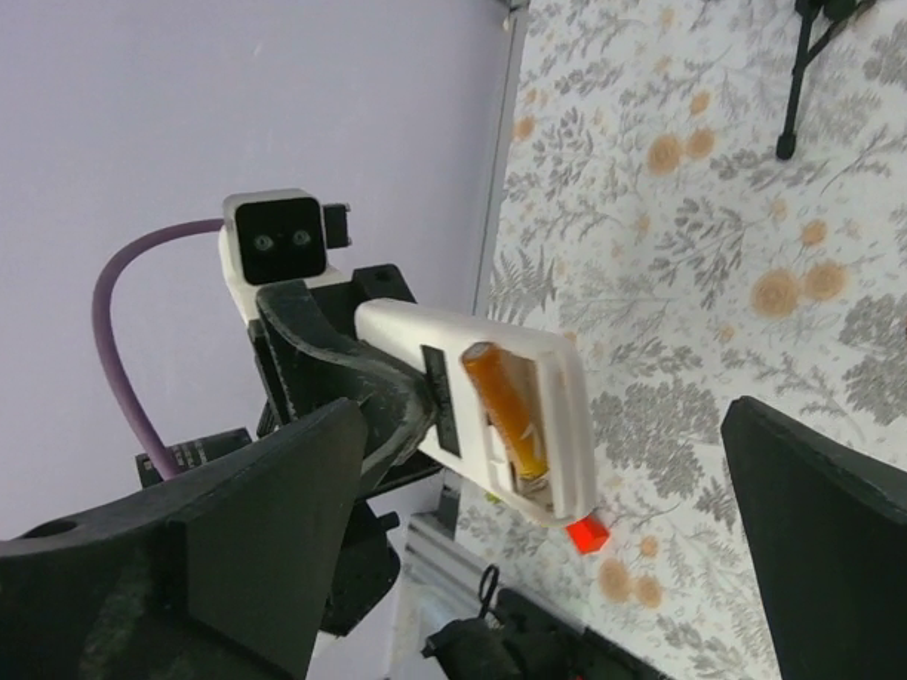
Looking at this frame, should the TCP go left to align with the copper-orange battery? yes
